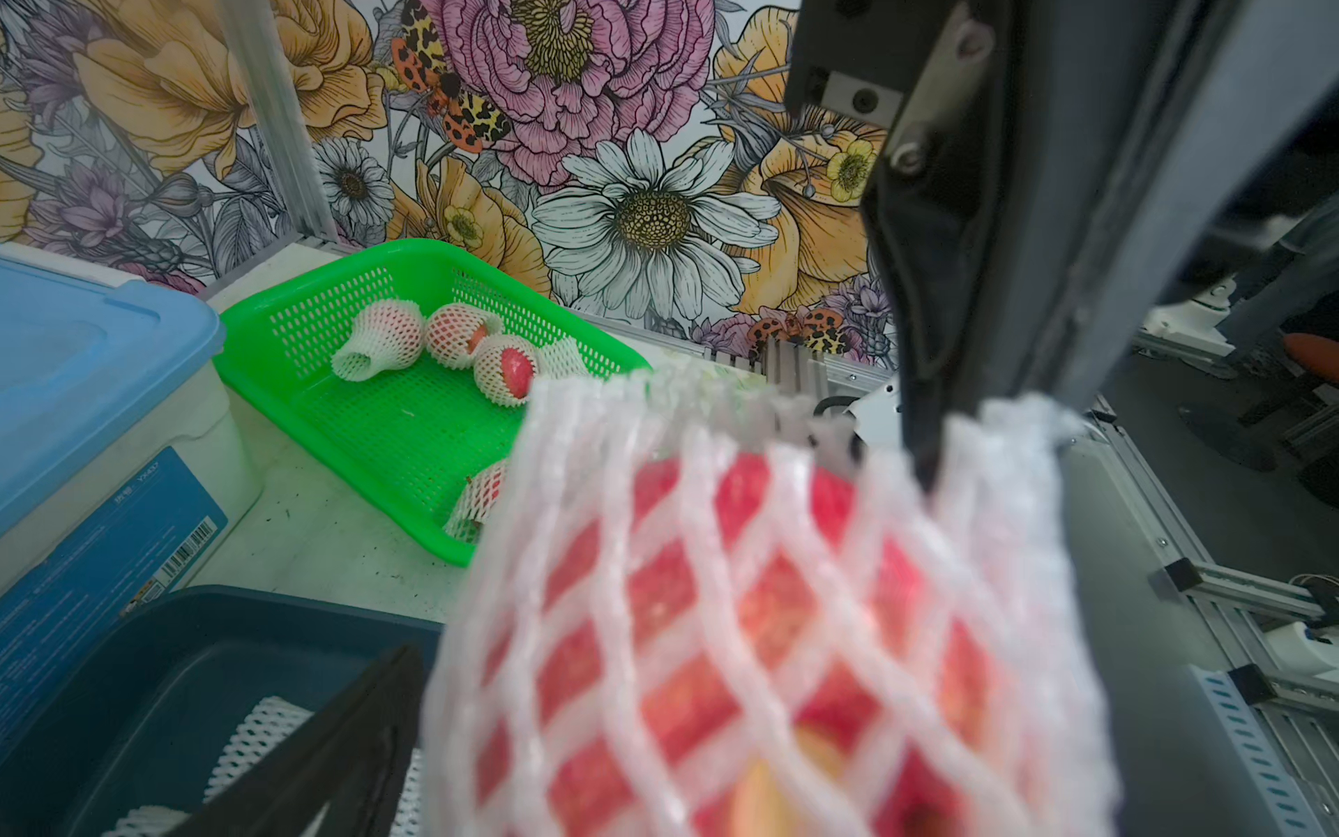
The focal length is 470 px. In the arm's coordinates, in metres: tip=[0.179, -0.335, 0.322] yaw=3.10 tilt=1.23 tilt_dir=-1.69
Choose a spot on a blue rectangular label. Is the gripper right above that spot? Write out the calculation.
Blue rectangular label: at (123, 559)
Spot straight below the gripper: (566, 814)
Gap right in the picture ≈ -0.306 m
Gap up in the picture ≈ 0.114 m
Picture right, in the arm's axes = (cos(yaw), sin(yaw)) = (cos(3.10), sin(3.10)) = (-0.999, 0.042)
Picture up, in the arm's axes = (-sin(yaw), cos(yaw)) = (-0.042, -0.999)
Move = gap right × picture right + gap up × picture up = -0.306 × (-0.999, 0.042) + 0.114 × (-0.042, -0.999) = (0.301, -0.127) m
Goal = tip + move = (0.179, -0.335) + (0.301, -0.127) = (0.480, -0.462) m
Length of the move = √(0.301² + (-0.127)²) = 0.327 m
Lined up (within 0.02 m)? 0.327 ≥ 0.02, so no
